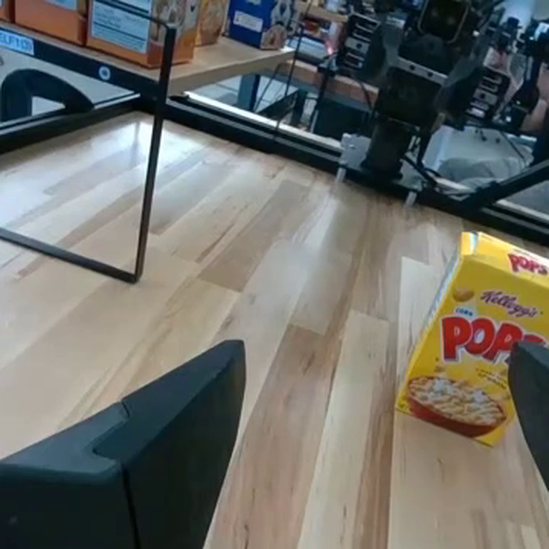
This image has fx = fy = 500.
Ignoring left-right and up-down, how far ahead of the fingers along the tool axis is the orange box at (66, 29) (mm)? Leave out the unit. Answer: 240
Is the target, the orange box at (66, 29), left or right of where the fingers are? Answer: left
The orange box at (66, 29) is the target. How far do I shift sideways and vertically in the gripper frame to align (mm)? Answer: 180 left, 97 up
